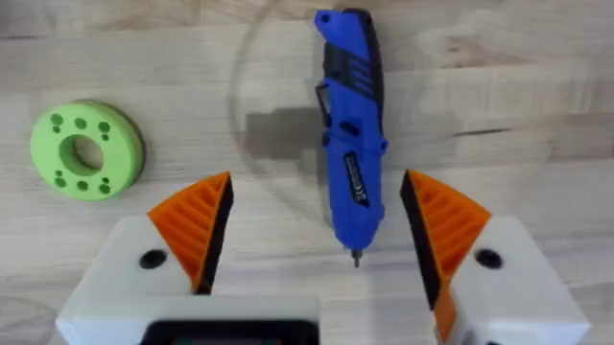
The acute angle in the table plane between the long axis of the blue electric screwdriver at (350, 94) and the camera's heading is 5°.
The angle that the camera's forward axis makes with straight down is 20°.
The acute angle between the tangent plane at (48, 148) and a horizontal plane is 2°.
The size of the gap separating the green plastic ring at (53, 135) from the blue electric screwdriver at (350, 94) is 160 mm.
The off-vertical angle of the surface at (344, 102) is 74°.
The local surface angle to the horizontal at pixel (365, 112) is 11°.
